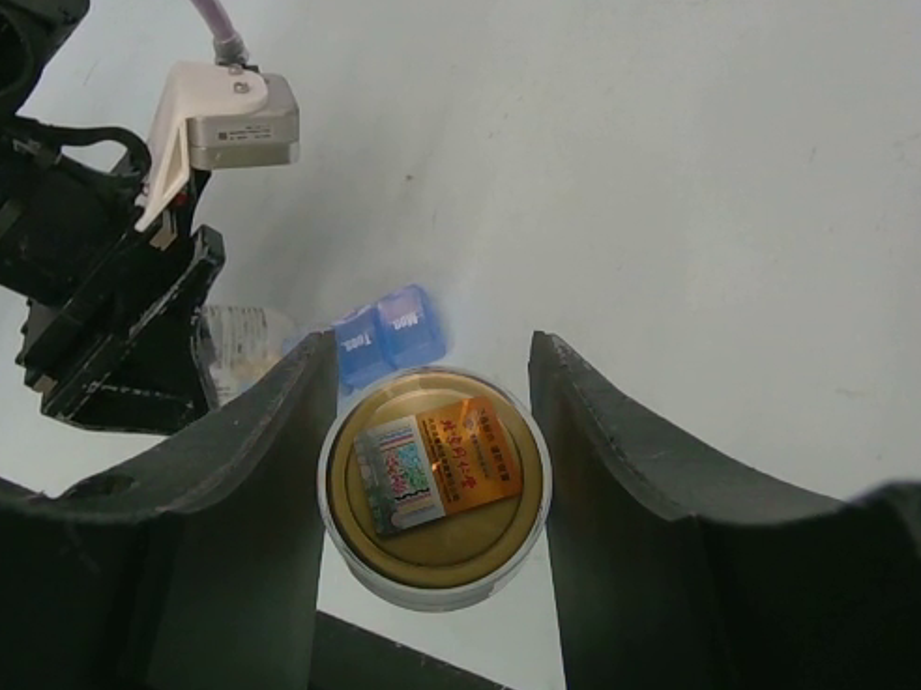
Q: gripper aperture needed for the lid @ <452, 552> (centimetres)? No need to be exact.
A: 3
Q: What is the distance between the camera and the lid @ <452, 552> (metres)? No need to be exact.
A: 0.11
